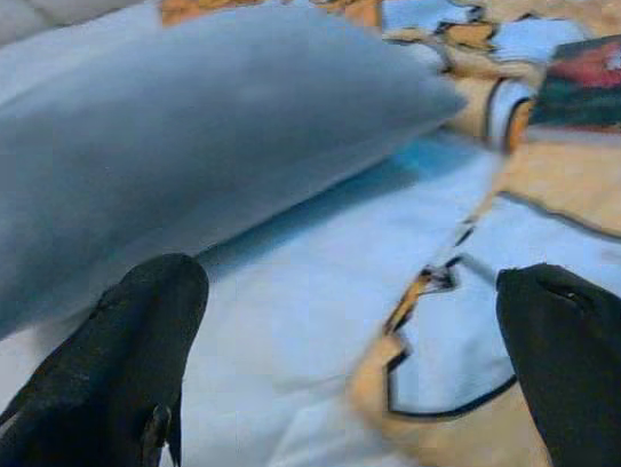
est. distance the white sheet at column 287, row 349 to the point at column 317, row 207 (mm): 136
line length the point at column 534, row 408 to the point at column 151, row 307 (mm): 73
farthest of the point at column 373, row 384 and the point at column 345, row 148: point at column 345, row 148
camera-to-white sheet at column 287, row 349 distance (mm): 301
distance from camera to the point at column 504, row 325 (mm): 101
more remote of the point at column 432, row 339 and the point at column 317, row 207: point at column 317, row 207
estimated depth of the point at column 151, row 307 (mm): 75
